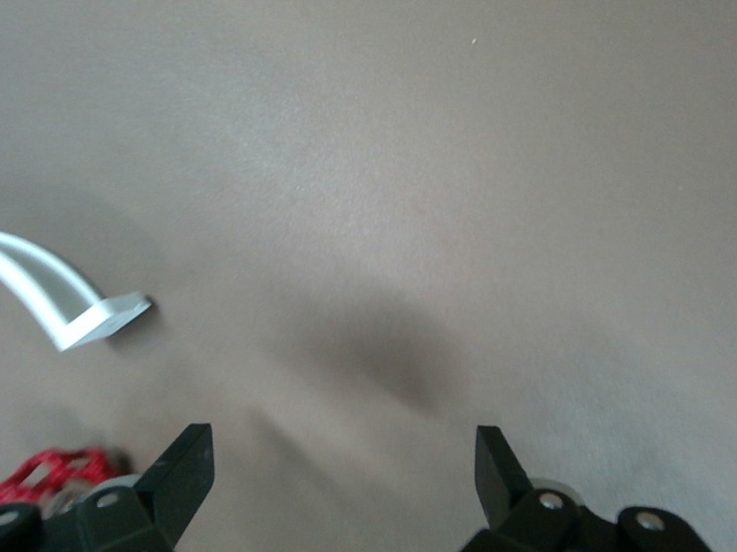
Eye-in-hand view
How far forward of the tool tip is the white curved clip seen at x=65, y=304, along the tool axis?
about 0.010 m
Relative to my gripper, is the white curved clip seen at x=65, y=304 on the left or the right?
left
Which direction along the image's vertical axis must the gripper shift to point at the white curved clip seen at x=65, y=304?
up
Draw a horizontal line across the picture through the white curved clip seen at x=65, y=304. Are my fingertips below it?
yes
